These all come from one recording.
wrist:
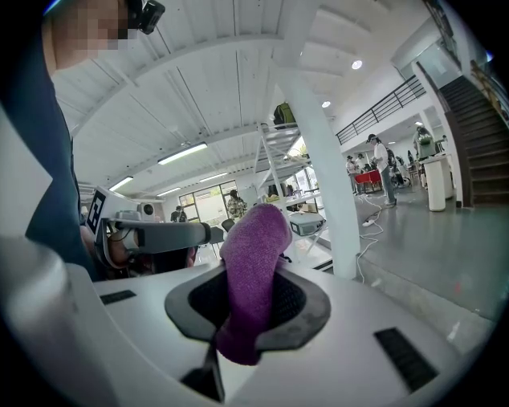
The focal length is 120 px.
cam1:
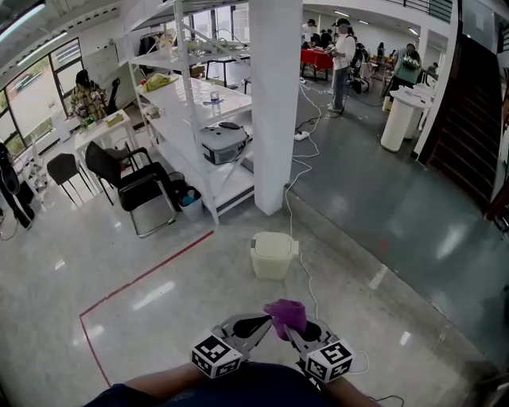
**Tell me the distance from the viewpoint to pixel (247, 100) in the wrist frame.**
roughly 178 centimetres

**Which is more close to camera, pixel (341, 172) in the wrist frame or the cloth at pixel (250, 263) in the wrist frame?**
the cloth at pixel (250, 263) in the wrist frame

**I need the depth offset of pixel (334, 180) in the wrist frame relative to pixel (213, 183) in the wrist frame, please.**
roughly -387 centimetres

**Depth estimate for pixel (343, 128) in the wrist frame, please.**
roughly 511 centimetres

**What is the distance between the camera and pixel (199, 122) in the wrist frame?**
roughly 195 centimetres

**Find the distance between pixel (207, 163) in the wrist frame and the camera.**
roughly 401 centimetres

